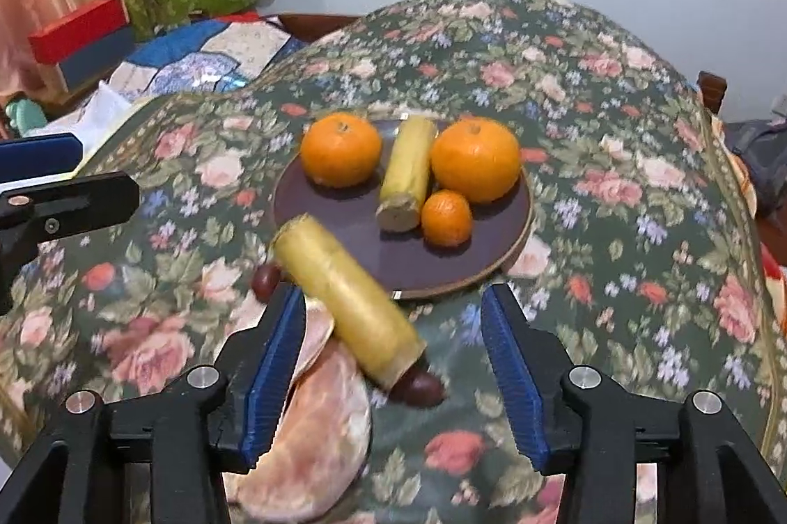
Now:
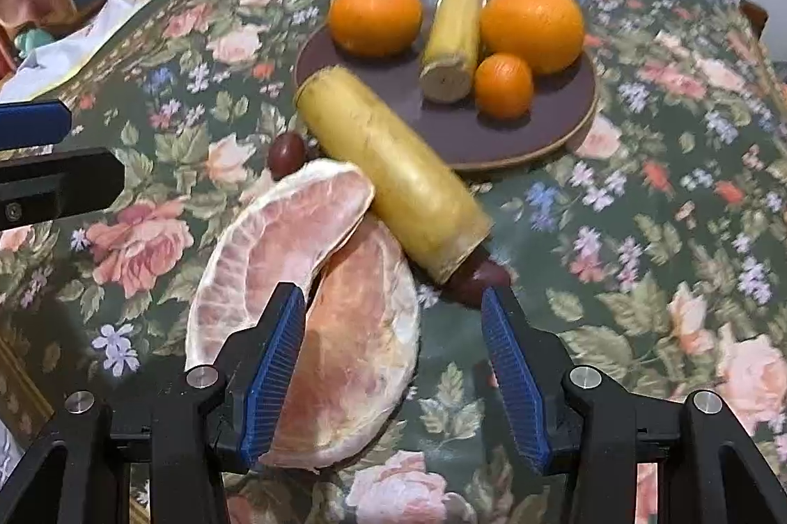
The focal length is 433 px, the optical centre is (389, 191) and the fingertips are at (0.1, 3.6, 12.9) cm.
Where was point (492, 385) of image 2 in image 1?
[427, 464]
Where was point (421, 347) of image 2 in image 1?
[372, 437]
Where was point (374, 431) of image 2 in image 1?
[336, 497]
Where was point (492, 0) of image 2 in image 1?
[440, 137]
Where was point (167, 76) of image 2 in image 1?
[162, 198]
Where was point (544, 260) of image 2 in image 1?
[474, 368]
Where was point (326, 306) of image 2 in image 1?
[299, 410]
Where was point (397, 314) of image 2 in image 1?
[352, 414]
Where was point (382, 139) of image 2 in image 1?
[339, 283]
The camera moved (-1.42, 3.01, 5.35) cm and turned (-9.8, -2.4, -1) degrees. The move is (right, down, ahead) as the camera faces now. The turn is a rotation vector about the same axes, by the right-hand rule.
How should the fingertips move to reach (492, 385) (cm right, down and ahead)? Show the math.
Same point in image 1: (427, 464)
Lens distortion: too large to triangulate
Estimated depth ≈ 14.7 cm
Right of the camera ≈ 3.9 cm
Down from the camera ≈ 7.3 cm
From the fingertips = (right, down, depth) - fingertips = (3.9, 7.3, 14.7) - (0.1, 3.6, 12.9) = (3.8, 3.7, 1.8) cm
Would the fingertips close on that exact spot? no
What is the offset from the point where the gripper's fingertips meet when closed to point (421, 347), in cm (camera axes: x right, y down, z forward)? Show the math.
Same point in image 1: (372, 437)
Lens distortion: too large to triangulate
Estimated depth ≈ 16.0 cm
Right of the camera ≈ 1.2 cm
Down from the camera ≈ 6.1 cm
From the fingertips = (right, down, depth) - fingertips = (1.2, 6.1, 16.0) - (0.1, 3.6, 12.9) = (1.1, 2.5, 3.1) cm
Would the fingertips close on that exact spot? no
